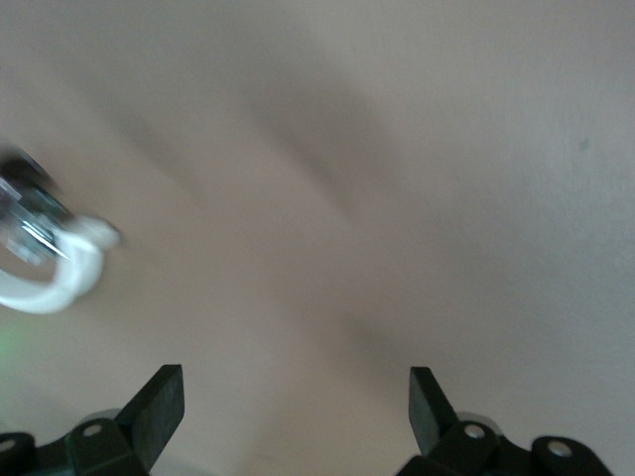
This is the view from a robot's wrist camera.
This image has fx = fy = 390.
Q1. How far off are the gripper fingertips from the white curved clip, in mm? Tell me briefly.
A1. The white curved clip lies roughly 203 millimetres from the fingertips.

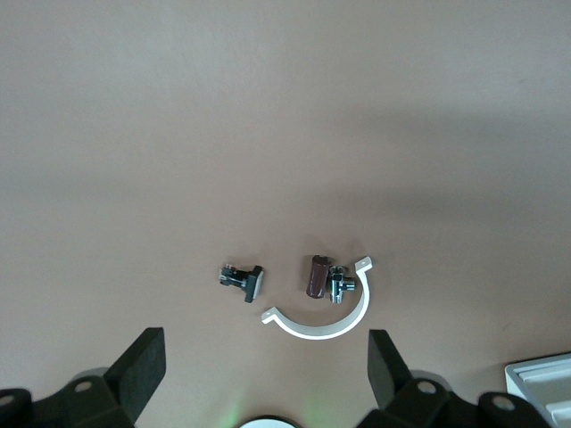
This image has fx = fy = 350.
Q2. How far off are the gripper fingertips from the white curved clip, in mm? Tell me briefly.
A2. The white curved clip lies roughly 429 millimetres from the fingertips.

